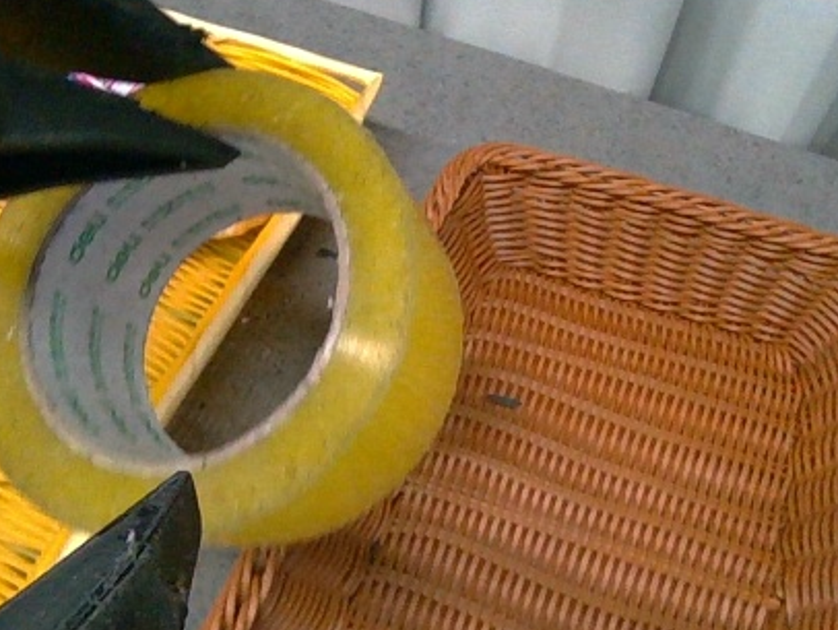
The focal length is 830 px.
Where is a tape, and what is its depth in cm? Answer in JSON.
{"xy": [77, 267], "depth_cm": 20.3}
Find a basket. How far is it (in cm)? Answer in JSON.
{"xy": [624, 589], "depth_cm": 34.8}
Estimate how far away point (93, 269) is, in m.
0.208
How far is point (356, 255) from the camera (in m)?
0.173
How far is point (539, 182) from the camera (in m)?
0.423
